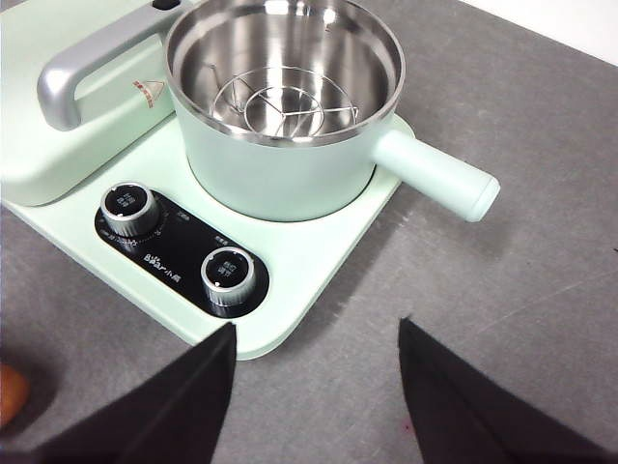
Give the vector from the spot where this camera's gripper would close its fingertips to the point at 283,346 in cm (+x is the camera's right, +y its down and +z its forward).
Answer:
(-2.6, 5.7, 20.3)

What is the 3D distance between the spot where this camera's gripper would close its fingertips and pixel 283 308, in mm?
163

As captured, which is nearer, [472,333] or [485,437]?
[485,437]

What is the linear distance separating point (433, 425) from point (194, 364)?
0.053m

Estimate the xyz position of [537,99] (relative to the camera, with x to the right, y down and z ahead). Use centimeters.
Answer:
(25.8, -15.4, 51.1)

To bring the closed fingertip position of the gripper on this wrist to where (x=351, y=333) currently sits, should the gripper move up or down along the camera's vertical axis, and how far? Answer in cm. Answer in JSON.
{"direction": "down", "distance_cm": 5.0}

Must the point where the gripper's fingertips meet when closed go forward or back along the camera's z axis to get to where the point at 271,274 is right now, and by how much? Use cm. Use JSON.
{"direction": "forward", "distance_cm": 17.2}

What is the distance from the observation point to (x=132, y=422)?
74 mm

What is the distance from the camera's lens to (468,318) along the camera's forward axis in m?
0.352

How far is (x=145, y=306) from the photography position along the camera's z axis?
27.9 centimetres

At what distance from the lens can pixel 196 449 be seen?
3.64 inches

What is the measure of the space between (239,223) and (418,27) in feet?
1.337

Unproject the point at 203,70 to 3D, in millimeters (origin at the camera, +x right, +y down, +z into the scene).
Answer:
(-80, -113, 308)

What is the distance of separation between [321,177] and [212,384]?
0.639 feet

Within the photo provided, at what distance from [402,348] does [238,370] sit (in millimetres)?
225

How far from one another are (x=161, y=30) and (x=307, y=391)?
28.4 centimetres

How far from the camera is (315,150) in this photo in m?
0.256

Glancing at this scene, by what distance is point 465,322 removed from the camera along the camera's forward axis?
0.350 m

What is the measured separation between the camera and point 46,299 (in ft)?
1.077

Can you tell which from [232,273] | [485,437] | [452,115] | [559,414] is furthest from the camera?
[452,115]

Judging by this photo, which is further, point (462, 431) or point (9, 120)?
point (9, 120)

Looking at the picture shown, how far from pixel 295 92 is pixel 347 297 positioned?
0.554 feet

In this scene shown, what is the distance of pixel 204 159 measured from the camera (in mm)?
291

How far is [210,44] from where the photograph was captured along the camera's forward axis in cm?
30.9

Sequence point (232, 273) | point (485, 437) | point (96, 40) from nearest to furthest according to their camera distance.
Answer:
point (485, 437) < point (232, 273) < point (96, 40)

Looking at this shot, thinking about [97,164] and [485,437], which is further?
[97,164]

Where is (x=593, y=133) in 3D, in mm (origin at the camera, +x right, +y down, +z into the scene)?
(308, -108, 487)
